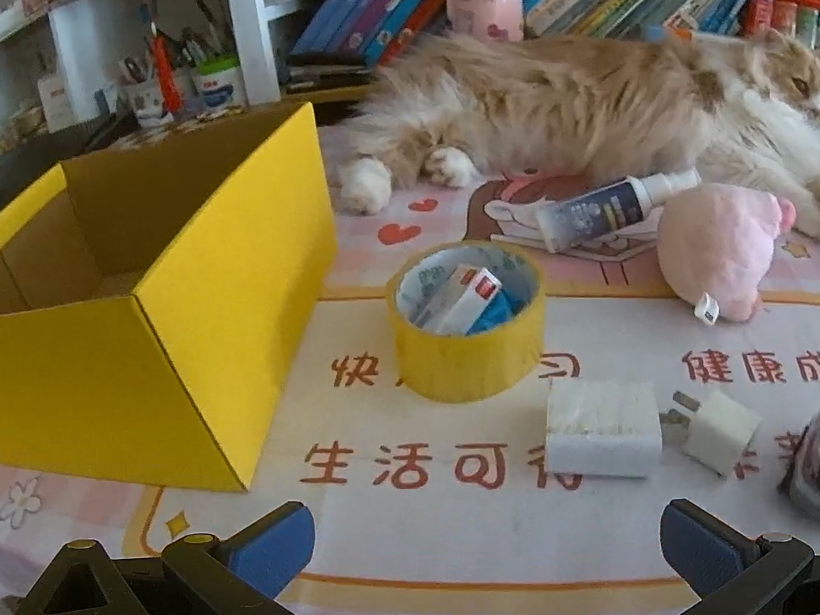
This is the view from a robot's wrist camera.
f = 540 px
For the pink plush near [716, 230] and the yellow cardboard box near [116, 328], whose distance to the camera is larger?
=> the pink plush
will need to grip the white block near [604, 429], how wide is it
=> 4.9cm
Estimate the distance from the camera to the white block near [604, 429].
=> 22.2cm
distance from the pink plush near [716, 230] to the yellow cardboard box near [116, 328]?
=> 28.8cm
